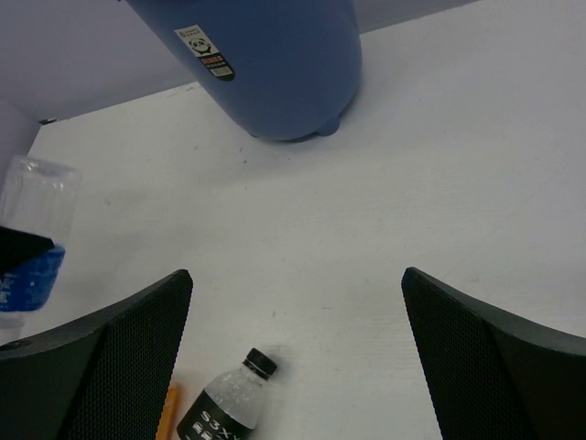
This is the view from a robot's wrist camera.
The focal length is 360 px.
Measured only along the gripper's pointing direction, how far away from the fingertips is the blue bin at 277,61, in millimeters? 271 mm.
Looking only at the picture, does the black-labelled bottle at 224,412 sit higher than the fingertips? No.
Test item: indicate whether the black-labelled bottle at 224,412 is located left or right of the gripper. Left.
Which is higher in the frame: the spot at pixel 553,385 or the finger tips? The finger tips.
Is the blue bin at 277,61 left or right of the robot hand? Left.
